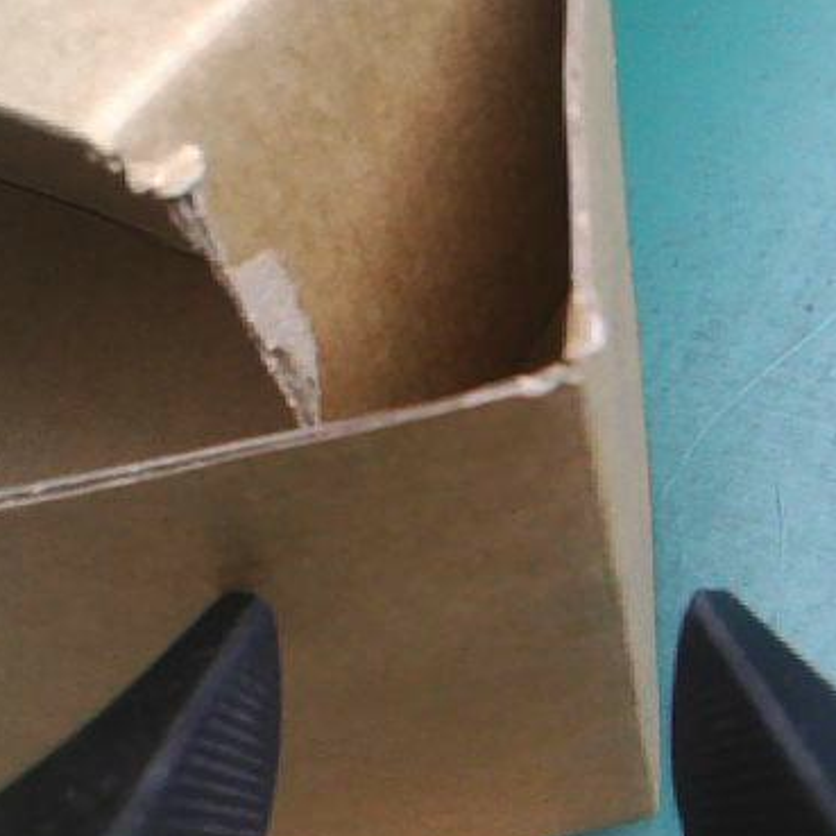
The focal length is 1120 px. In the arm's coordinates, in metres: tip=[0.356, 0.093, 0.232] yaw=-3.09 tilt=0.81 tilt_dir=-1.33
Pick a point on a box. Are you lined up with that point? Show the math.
Box: pixel (32, 112)
Where the gripper would land if it went straight down: (532, 740)
Offset right in the image ≈ -0.039 m
Offset up in the image ≈ 0.049 m
Image right, in the arm's axes = (cos(yaw), sin(yaw)) = (cos(-3.09), sin(-3.09)) = (-0.999, -0.052)
Image up, in the arm's axes = (-sin(yaw), cos(yaw)) = (0.052, -0.999)
Move = offset right * image right + offset up * image up = -0.039 * (-0.999, -0.052) + 0.049 * (0.052, -0.999) = (0.042, -0.047) m
Target = tip + move = (0.356, 0.093) + (0.042, -0.047) = (0.398, 0.046) m
Length of the move = sqrt(0.042^2 + (-0.047)^2) = 0.063 m
Lined up (within 0.02 m)? 0.063 >= 0.02, so no
